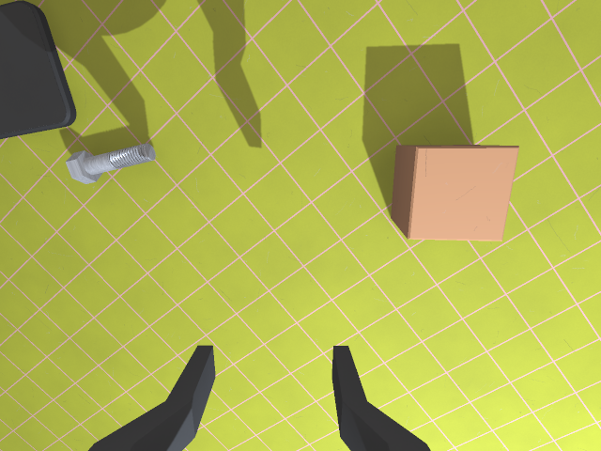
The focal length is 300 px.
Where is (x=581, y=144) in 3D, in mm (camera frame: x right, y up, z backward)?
(171, 49, -183)

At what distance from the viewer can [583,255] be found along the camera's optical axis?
201 mm

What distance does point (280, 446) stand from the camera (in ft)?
0.889

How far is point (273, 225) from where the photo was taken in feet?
0.706

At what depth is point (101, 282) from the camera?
24.1 centimetres

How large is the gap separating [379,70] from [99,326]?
29.0 centimetres

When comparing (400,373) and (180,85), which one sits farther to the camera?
(400,373)

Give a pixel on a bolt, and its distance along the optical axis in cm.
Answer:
(94,165), 20.0 cm

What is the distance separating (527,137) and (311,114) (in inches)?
5.27

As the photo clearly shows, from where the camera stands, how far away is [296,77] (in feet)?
0.616

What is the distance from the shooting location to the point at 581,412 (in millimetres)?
233

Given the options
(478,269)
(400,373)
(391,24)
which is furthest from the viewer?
(400,373)

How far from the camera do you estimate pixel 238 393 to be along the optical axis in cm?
25.9

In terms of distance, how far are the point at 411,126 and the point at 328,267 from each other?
0.360 feet

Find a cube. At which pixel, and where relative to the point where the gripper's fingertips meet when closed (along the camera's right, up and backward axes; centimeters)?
(453, 191), offset (8.9, 7.7, -1.8)

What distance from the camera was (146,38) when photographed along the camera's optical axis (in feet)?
0.622

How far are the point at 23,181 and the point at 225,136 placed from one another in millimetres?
160

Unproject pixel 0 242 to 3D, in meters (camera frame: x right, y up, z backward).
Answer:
(-0.239, -0.014, -0.240)

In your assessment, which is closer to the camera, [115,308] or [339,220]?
[339,220]
